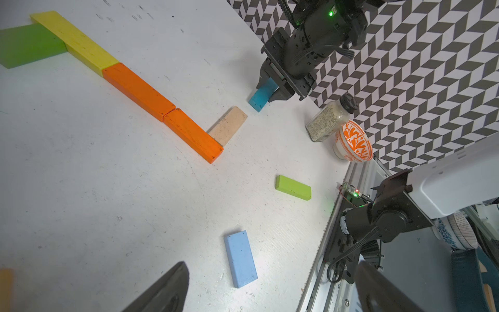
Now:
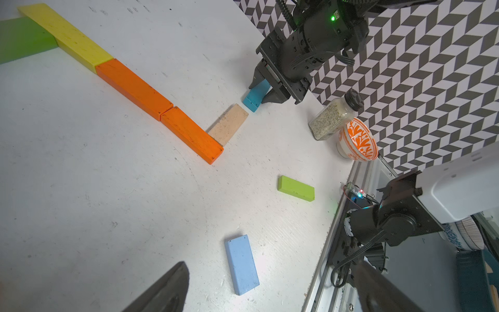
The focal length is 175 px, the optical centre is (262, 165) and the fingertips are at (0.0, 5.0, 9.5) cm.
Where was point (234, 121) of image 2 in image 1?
[233, 123]
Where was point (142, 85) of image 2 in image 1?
[146, 88]
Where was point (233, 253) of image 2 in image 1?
[233, 248]
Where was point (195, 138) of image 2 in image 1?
[196, 138]
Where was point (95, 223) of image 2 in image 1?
[101, 217]
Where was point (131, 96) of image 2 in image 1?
[136, 98]
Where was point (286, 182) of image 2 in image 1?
[284, 181]
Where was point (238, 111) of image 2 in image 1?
[238, 113]
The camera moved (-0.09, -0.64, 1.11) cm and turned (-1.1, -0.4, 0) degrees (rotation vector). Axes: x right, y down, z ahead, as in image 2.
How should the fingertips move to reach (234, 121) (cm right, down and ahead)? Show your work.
Same point in image 1: (233, 123)
Lens distortion: small
With the camera's turn undone = (233, 123) rotated by (1.1, 0.4, 0) degrees = (234, 119)
Parallax in y = 119 - 121 = -2 px, too small to triangulate
Depth by eye ≈ 29.7 cm
Right of the camera ≈ -4.8 cm
Down from the camera ≈ -6.9 cm
From the fingertips = (right, down, depth) - fingertips = (-4.8, -6.9, 29.7) - (0.0, 5.0, 9.5) = (-4.8, -11.9, 20.2) cm
Between the fingers? no
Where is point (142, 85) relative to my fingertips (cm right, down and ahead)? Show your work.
Same point in image 1: (146, 88)
Lens distortion: small
With the camera's turn undone = (146, 88) rotated by (1.1, 0.4, 0) degrees = (147, 84)
Parallax in x = 147 - 142 = 5 px, too small to triangulate
Depth by eye ≈ 23.5 cm
Right of the camera ≈ -16.2 cm
Down from the camera ≈ -10.1 cm
From the fingertips = (right, down, depth) - fingertips = (-16.2, -10.1, 23.5) - (0.0, 5.0, 9.5) = (-16.2, -15.1, 14.0) cm
Between the fingers? no
